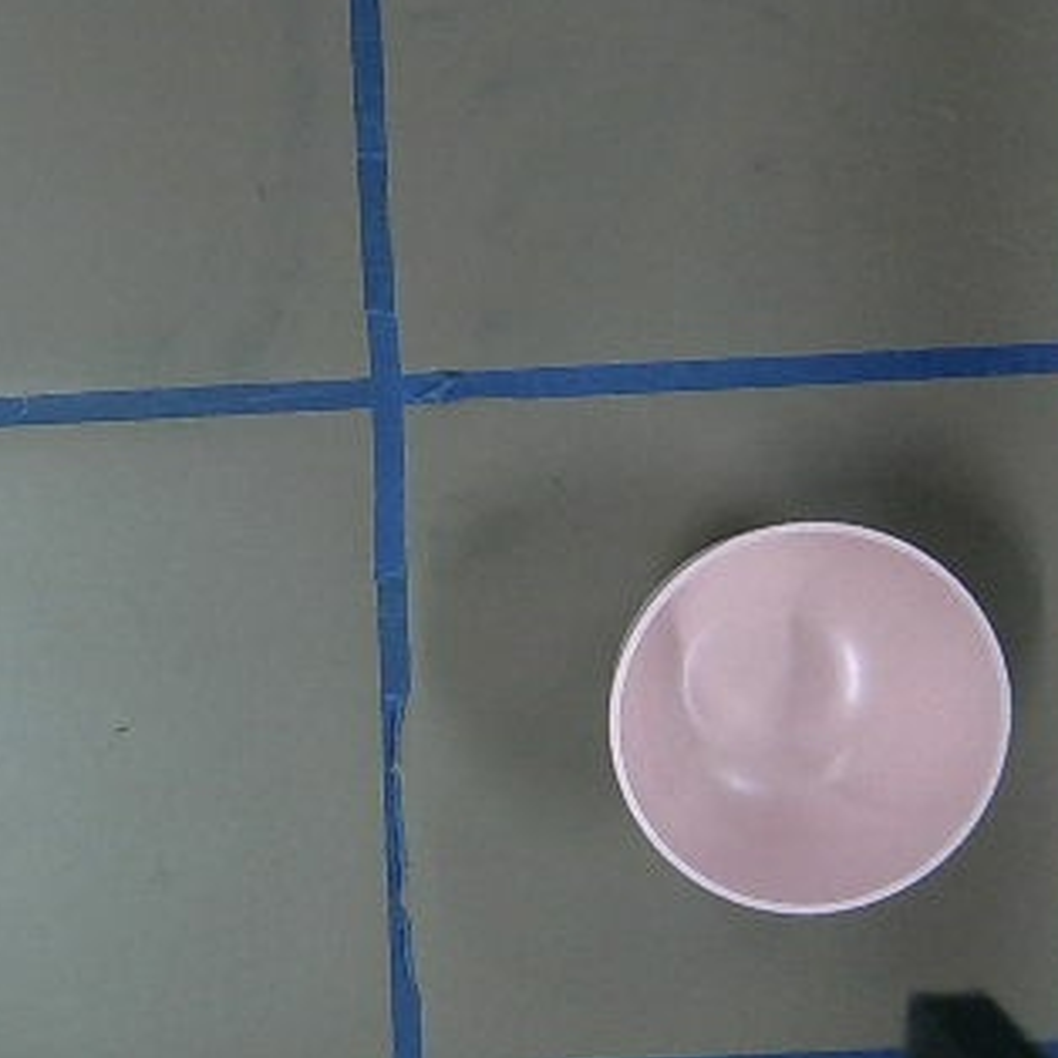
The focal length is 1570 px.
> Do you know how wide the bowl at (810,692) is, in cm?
11.9 cm
